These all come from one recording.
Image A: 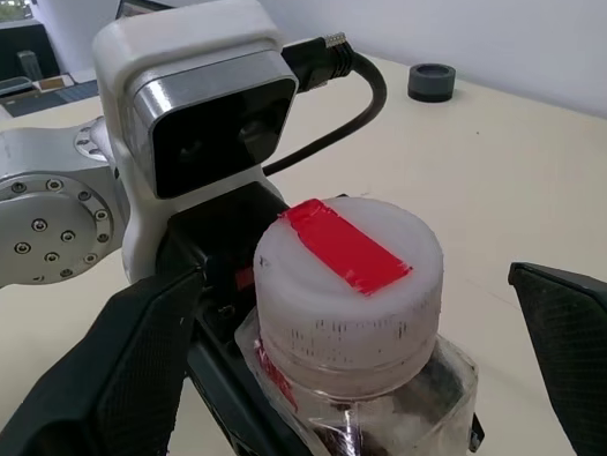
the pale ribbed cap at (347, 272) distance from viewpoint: 8.8 centimeters
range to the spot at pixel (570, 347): 7.9 centimeters
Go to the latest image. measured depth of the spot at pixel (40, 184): 17.5 centimeters
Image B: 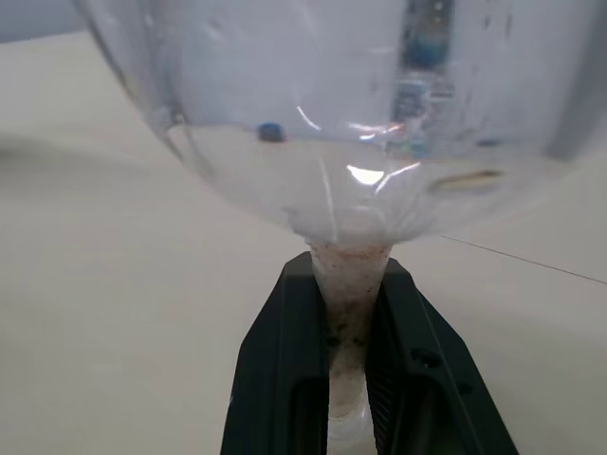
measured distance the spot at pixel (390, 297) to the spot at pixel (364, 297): 0.5 centimeters
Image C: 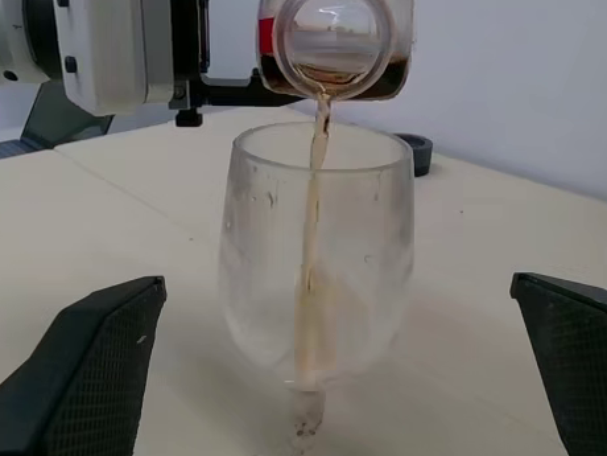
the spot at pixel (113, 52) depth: 17.2 centimeters
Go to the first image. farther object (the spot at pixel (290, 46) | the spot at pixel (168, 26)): the spot at pixel (290, 46)
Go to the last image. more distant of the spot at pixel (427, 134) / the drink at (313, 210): the spot at pixel (427, 134)
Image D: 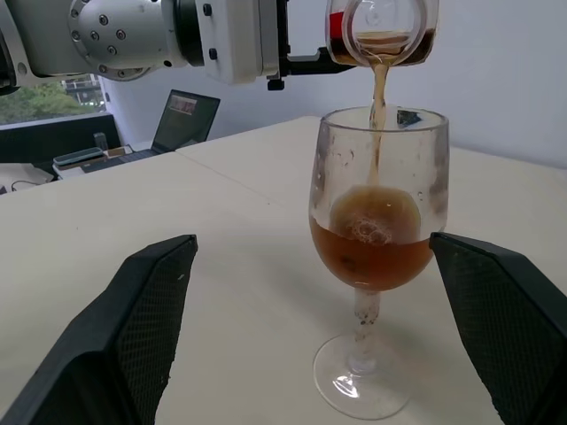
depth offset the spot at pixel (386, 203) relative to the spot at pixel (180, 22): -4.3 centimeters
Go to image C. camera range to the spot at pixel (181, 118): 22.2 centimeters
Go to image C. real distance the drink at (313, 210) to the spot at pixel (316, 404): 9.1 centimeters
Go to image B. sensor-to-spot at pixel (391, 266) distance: 7.9 centimeters
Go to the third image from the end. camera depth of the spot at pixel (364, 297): 7.0 centimeters
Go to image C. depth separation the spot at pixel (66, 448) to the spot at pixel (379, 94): 11.3 centimeters
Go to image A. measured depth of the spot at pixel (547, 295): 8.7 centimeters
